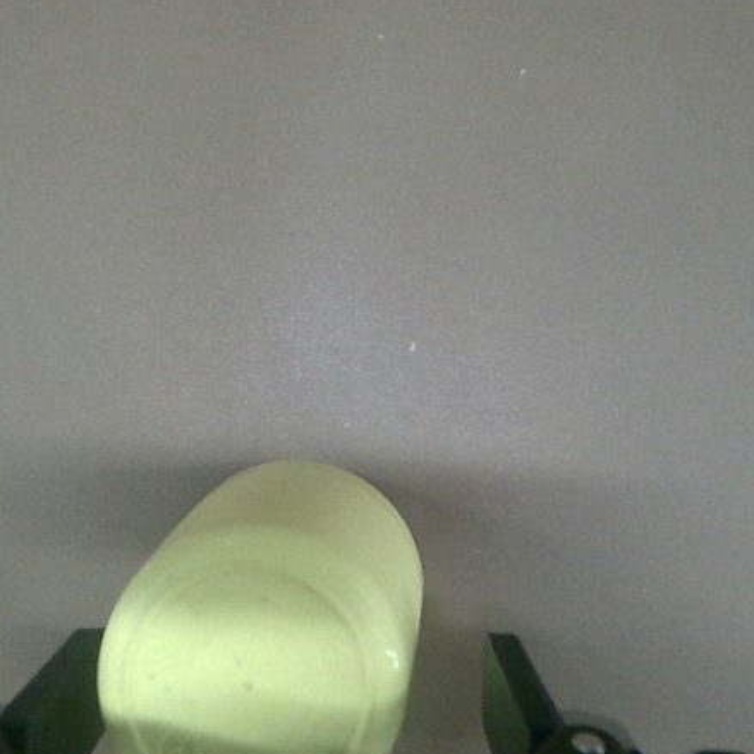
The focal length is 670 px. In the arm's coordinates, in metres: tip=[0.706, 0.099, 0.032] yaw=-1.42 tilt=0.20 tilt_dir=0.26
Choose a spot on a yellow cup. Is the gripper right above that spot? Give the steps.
Yellow cup: pixel (263, 658)
Where the gripper would land: (304, 653)
Offset right in the image ≈ -0.003 m
Offset up in the image ≈ 0.014 m
Image right, in the arm's axes = (cos(yaw), sin(yaw)) = (cos(-1.42), sin(-1.42)) = (0.150, -0.989)
Image up, in the arm's axes = (-sin(yaw), cos(yaw)) = (0.989, 0.150)
Move = offset right · image right + offset up · image up = -0.003 · (0.150, -0.989) + 0.014 · (0.989, 0.150) = (0.013, 0.005) m
New position = tip + move = (0.706, 0.099) + (0.013, 0.005) = (0.719, 0.104) m
Distance to move = √(0.013² + 0.005²) = 0.014 m
Lined up (within 0.02 m)? 0.014 < 0.02, so yes
